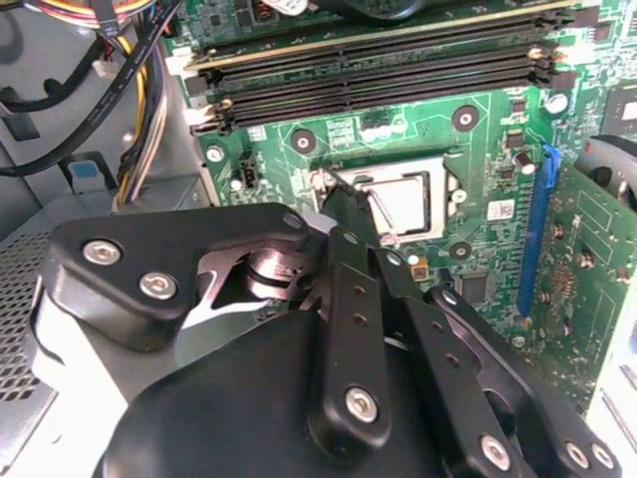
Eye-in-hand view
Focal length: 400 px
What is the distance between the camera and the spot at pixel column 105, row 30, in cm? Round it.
Approx. 13 cm.
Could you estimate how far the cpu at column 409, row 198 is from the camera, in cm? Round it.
Approx. 19 cm.
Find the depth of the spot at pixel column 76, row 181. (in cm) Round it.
Approx. 21 cm.
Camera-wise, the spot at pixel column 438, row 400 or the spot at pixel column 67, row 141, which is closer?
The spot at pixel column 438, row 400.
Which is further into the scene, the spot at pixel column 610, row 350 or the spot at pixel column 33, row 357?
The spot at pixel column 610, row 350.
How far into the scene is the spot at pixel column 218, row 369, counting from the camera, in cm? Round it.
Approx. 7 cm.
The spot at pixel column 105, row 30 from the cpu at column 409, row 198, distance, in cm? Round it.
Approx. 14 cm.
